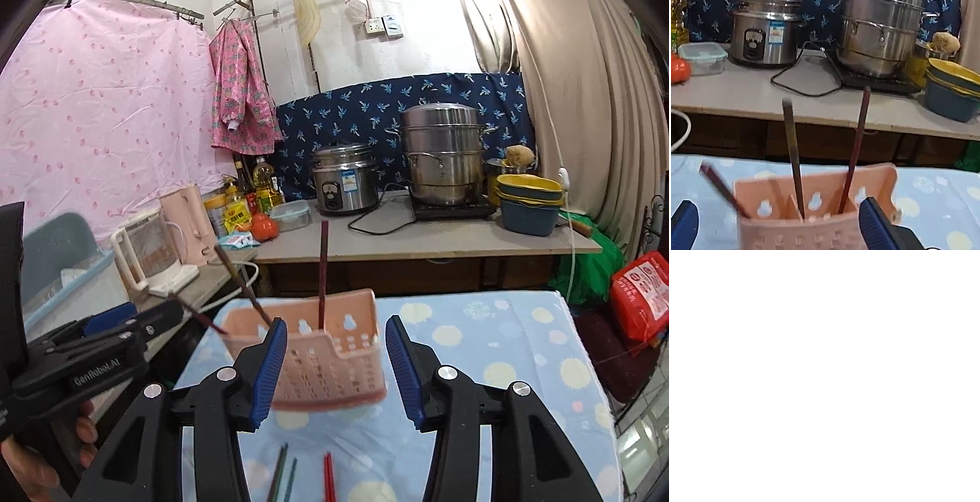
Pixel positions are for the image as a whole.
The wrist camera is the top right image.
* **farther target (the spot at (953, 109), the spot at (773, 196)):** spot at (953, 109)
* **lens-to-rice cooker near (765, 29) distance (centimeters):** 82.8
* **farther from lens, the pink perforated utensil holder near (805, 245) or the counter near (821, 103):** counter
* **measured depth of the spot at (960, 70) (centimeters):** 90.0
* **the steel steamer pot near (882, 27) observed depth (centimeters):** 77.9
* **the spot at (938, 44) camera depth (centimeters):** 97.0
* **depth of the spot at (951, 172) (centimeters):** 59.6
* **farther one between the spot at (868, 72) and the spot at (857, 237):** spot at (868, 72)
